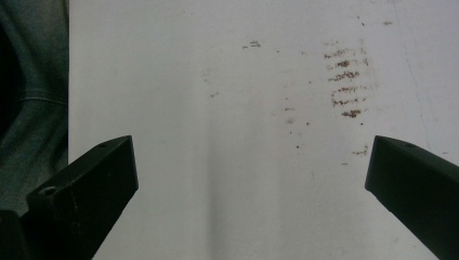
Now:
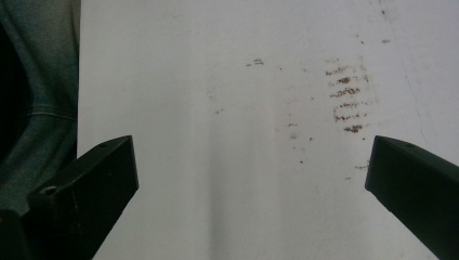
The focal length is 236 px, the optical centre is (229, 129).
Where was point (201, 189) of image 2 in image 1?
[195, 173]
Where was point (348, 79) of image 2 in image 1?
[347, 63]
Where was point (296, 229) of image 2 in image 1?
[290, 214]
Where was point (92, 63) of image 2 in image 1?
[83, 44]
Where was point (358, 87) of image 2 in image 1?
[358, 70]
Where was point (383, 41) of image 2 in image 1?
[385, 23]
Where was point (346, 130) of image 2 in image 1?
[344, 115]
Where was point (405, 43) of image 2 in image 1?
[408, 26]
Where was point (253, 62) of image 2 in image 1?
[250, 44]
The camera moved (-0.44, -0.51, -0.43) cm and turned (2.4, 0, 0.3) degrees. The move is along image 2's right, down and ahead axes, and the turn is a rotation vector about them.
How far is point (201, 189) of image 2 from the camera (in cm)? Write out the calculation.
Match in image 1: (195, 173)
Lens distortion: small
Without the rotation = (195, 173) rotated by (-2.4, 0, -0.3) degrees = (195, 183)
Disparity in x = 195 - 201 = -6 px, too small to triangulate
Depth ≈ 19.2 cm
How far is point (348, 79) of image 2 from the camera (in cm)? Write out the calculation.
Match in image 1: (347, 63)
Lens distortion: small
Without the rotation = (347, 63) rotated by (-2.4, 0, -0.3) degrees = (345, 73)
Disparity in y = 73 - 79 = -6 px, too small to triangulate
Depth ≈ 21.5 cm
